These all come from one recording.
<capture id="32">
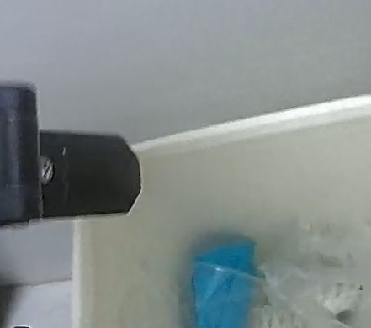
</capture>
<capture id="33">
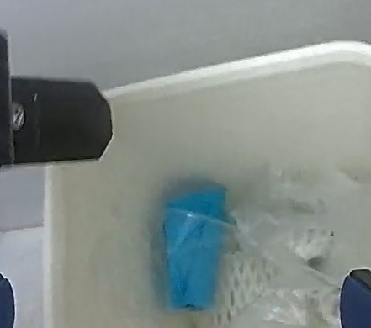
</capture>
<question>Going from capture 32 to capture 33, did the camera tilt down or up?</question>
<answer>down</answer>
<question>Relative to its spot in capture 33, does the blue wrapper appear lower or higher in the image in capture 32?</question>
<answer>lower</answer>
